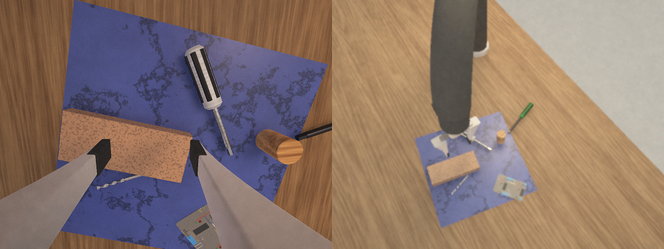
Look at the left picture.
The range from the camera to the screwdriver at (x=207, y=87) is 18 cm.
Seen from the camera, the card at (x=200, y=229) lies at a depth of 25 cm.
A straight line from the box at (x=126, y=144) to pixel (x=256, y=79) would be 16 cm long.
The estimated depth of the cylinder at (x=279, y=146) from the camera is 18 cm.
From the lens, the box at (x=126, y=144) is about 20 cm away.
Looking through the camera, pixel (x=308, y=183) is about 23 cm away.
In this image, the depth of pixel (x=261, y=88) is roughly 21 cm.
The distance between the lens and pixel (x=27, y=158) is 22 cm.
